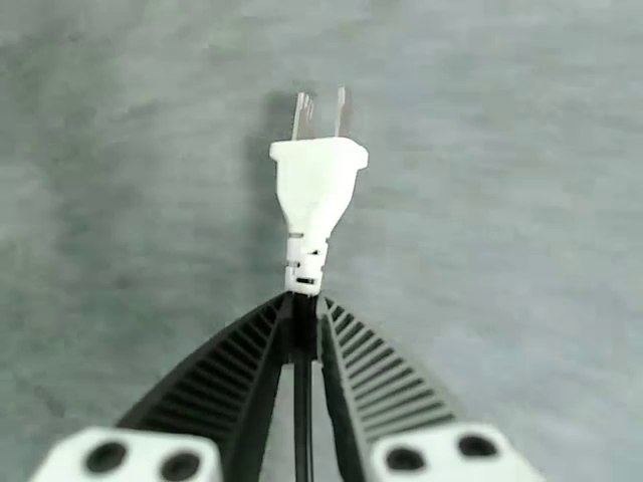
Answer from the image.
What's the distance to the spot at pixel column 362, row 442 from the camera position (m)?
~0.076 metres

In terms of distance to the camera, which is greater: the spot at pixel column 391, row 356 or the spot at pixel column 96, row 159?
The spot at pixel column 96, row 159

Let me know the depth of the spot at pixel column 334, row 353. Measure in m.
~0.099 metres

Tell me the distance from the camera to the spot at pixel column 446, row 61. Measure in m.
~0.130 metres

